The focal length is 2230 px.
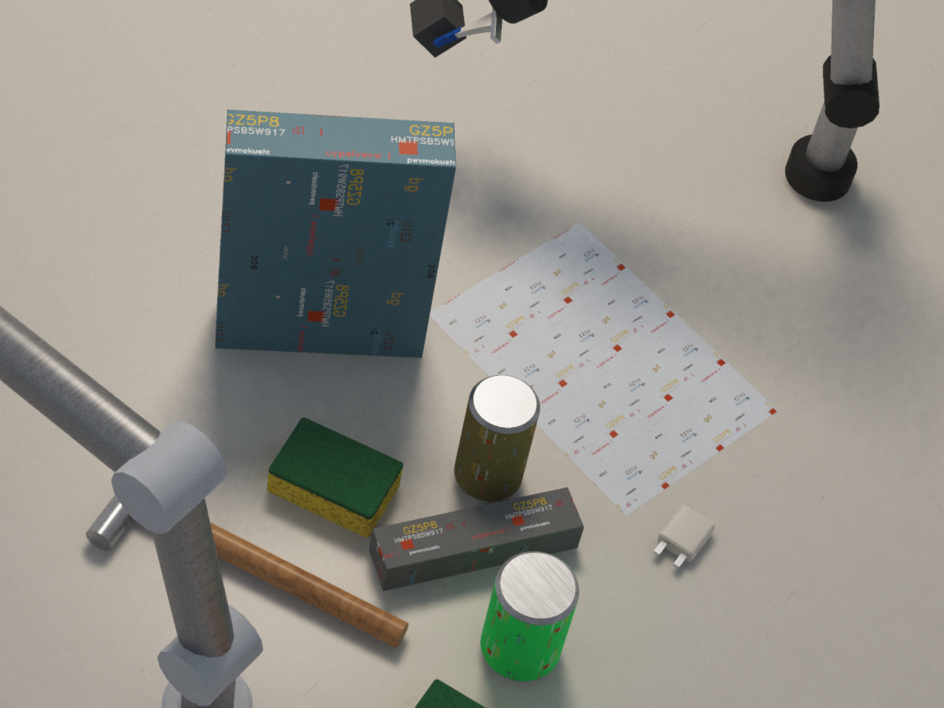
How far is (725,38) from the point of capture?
2533mm

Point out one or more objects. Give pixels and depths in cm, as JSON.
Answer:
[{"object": "sponge", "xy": [334, 477], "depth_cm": 206.6}]

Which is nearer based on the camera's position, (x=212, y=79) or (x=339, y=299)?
(x=339, y=299)

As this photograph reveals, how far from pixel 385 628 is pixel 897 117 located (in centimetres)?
90.1

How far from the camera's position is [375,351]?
86.48 inches

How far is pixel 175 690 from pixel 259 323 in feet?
1.309

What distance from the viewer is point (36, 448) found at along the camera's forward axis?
209.0 centimetres

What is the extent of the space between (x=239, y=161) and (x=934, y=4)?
1015 millimetres

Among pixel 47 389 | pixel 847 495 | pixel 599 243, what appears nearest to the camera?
pixel 47 389

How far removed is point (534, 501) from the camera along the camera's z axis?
2.077m

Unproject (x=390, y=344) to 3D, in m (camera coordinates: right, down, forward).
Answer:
(-0.080, -0.010, 2.188)

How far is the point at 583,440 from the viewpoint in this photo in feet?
7.131

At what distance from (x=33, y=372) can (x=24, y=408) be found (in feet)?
1.299

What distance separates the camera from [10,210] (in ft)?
7.401

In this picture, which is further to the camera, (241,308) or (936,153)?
(936,153)

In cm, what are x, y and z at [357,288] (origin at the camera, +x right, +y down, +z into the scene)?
(-10.8, -6.2, 211.6)

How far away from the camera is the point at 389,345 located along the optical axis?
2.190 metres

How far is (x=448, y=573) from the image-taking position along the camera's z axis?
2055 mm
